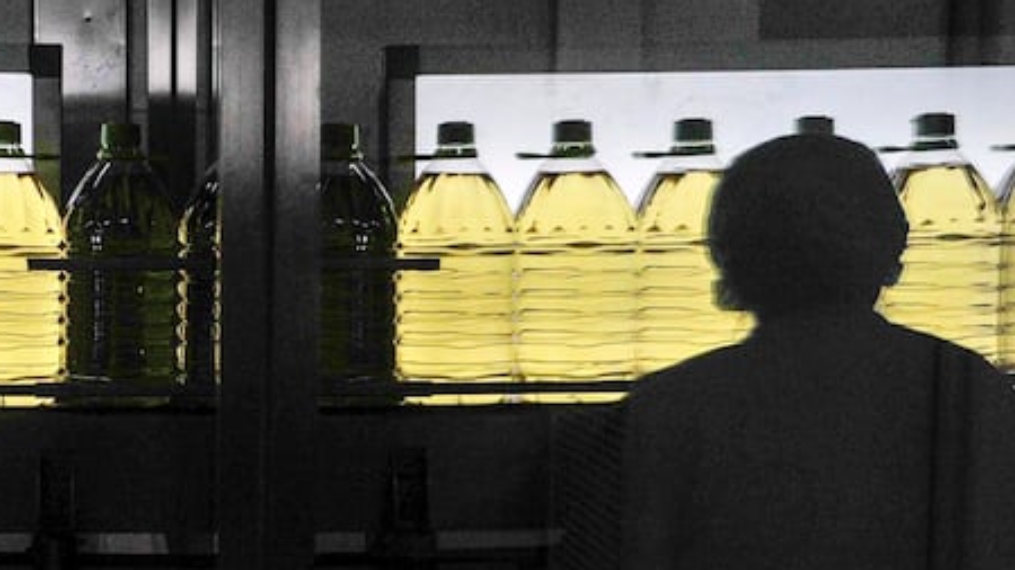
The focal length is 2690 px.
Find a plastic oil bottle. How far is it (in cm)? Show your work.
Position in the image: (1, 273)
Opposite edges: (1, 122), (3, 402)
Apparent size = √((3 − 1)² + (402 − 122)²) = 280 px
Physical size ≈ 31.5 cm
Distance from the camera = focal length × physical size / apparent size = 2690 × 31.5 / 280 = 302.6 cm
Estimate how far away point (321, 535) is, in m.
2.701
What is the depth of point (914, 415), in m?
1.378
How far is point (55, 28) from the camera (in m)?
3.881
